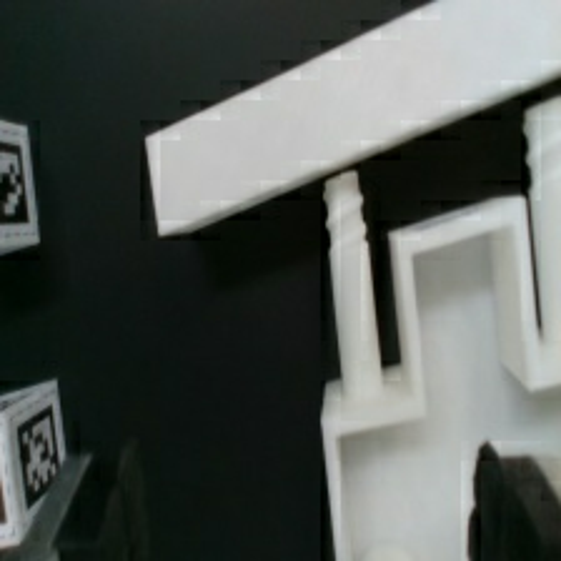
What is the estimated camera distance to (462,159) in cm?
15.1

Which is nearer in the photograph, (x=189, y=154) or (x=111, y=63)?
(x=189, y=154)

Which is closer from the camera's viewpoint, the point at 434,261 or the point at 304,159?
the point at 304,159

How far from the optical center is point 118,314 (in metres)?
0.178

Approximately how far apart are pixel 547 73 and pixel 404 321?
6.0 cm

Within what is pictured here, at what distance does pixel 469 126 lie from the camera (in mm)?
150

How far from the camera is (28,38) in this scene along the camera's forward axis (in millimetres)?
179

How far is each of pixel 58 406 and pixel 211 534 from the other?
7.9 cm

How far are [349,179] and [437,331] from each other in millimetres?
49

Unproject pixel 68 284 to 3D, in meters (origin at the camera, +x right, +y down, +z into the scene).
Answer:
(-0.099, 0.002, 0.182)

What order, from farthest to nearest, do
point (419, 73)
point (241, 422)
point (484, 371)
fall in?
point (241, 422) → point (484, 371) → point (419, 73)

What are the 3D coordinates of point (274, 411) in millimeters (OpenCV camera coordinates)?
(-4, 33, 168)

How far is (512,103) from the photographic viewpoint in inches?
5.78

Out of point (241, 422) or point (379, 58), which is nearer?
point (379, 58)

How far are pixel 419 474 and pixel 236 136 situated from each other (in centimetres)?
10.1

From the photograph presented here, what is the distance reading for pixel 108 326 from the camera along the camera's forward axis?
17.9 centimetres

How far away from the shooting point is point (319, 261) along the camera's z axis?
6.36 inches

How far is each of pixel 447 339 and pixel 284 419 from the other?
0.067 meters

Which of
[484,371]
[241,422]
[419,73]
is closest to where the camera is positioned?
[419,73]

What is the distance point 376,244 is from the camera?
157 mm

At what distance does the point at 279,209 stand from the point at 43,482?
0.401ft

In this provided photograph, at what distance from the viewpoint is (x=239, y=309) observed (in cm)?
16.8

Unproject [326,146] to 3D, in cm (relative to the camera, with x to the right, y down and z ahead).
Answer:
(1.4, -2.4, 12.9)
